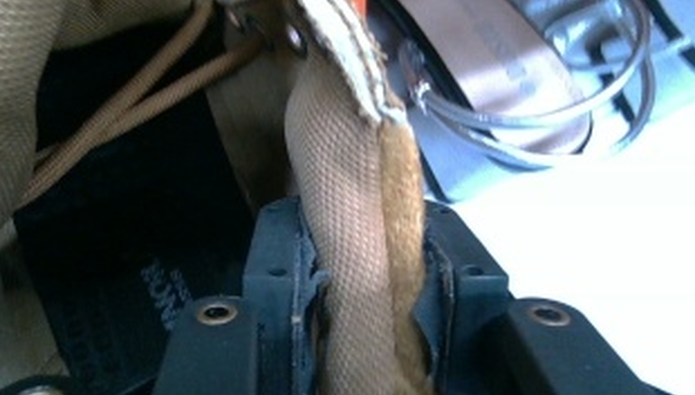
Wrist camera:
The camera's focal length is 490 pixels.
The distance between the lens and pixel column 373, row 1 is 0.202 m.
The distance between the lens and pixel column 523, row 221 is 0.253 m.
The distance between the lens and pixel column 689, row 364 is 0.264 m.
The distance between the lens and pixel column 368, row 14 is 0.201 m.
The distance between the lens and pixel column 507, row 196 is 0.253 m.
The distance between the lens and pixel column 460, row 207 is 0.243 m.
